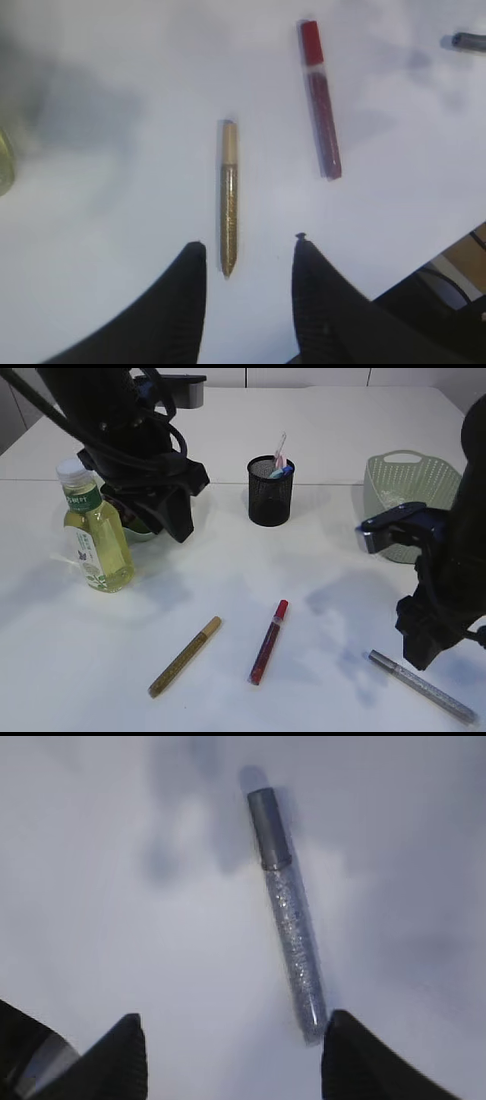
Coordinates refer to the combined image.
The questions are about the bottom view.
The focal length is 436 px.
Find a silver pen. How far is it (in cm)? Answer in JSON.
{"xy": [288, 906], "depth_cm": 19.6}
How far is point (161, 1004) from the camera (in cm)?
23.3
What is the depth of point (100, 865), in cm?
20.6
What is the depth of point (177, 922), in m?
0.214
